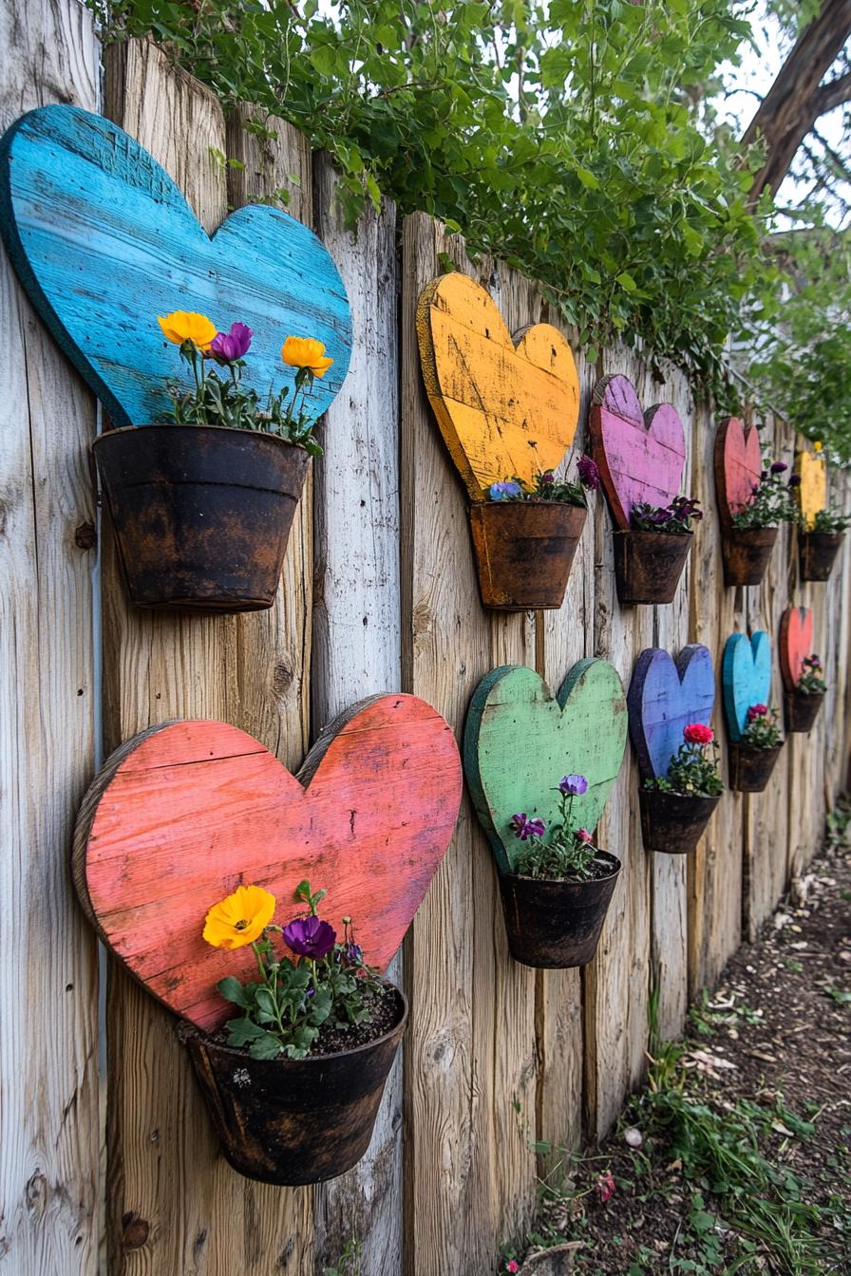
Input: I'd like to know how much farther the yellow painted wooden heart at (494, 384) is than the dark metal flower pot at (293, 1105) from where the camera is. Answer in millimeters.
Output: 376 mm
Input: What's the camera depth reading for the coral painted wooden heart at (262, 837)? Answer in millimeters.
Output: 917 mm
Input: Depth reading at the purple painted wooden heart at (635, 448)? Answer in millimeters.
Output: 1536 mm
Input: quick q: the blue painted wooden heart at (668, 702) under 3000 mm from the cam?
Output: yes
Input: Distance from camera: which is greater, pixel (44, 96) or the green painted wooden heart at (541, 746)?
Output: the green painted wooden heart at (541, 746)
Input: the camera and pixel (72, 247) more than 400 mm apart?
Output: yes
